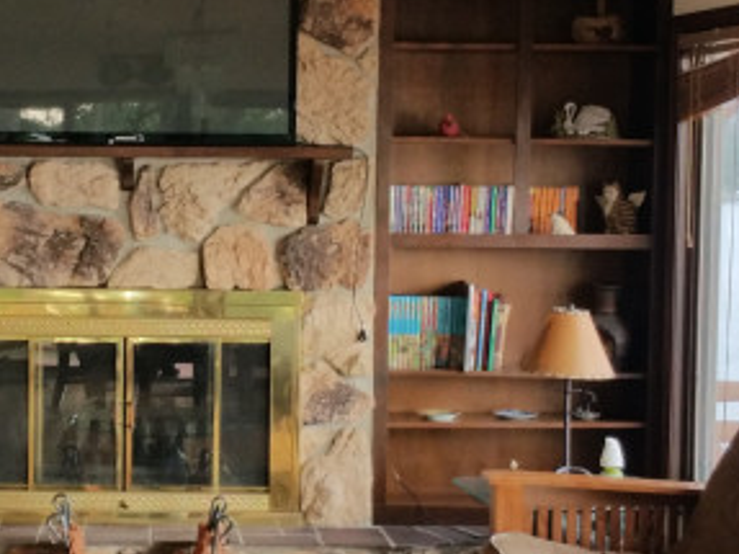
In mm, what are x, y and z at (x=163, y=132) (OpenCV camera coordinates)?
(-694, -485, 5353)

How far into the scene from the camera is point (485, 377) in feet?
18.8

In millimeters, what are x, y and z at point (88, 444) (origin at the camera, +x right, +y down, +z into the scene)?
(-974, 582, 5492)

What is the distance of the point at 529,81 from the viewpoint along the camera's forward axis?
5.71 m

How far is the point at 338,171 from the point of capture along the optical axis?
5527 mm

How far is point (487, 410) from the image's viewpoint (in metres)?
5.91

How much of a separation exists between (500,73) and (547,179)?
0.42 m

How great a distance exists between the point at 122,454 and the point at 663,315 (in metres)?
1.94

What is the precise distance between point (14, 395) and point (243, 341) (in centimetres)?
81

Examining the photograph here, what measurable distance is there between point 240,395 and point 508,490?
125 centimetres

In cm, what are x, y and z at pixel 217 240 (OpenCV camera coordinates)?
(-52, -12, 548)

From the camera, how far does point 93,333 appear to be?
543 cm

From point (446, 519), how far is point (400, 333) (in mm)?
672

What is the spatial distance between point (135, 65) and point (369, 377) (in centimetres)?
135

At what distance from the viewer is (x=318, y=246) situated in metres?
5.52

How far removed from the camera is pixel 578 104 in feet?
19.3

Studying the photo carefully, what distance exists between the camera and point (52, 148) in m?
5.23

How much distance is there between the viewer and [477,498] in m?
5.14
